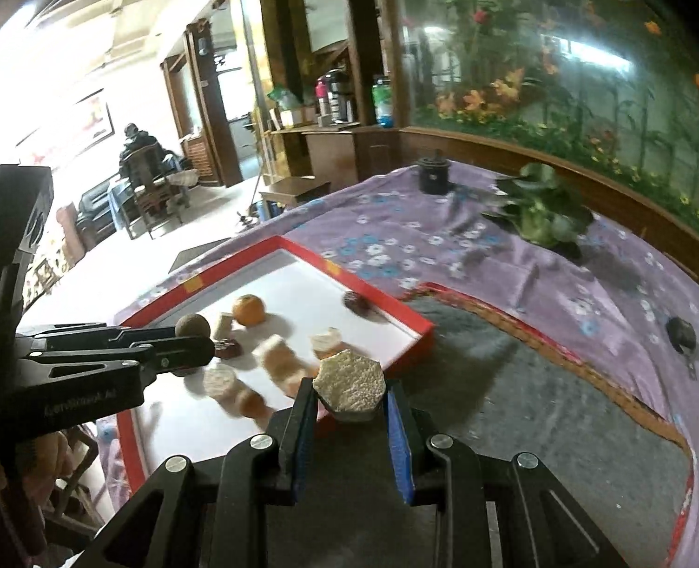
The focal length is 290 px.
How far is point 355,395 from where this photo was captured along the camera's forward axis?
0.104 meters

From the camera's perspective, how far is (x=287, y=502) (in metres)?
0.058

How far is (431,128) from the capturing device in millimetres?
1277

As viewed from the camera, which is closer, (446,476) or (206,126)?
(446,476)

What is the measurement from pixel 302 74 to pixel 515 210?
2.125 m

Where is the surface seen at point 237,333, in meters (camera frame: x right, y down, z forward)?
(-0.111, 0.048, 0.267)

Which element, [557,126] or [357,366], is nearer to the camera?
[357,366]

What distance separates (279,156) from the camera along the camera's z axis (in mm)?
2064

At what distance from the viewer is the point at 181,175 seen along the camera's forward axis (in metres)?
2.609

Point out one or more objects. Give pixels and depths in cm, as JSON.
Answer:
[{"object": "grey fuzzy mat", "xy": [519, 394], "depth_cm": 18.9}]

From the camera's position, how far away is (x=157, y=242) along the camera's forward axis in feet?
7.958

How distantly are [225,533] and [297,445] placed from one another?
0.037 metres

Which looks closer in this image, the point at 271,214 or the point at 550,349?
the point at 550,349

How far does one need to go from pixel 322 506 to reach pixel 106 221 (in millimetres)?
4485

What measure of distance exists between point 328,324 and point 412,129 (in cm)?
138.8

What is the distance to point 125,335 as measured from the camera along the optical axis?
0.433 ft

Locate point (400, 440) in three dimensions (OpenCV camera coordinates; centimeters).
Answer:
(1.6, 4.7, 7.6)

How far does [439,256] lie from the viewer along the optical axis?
353 mm
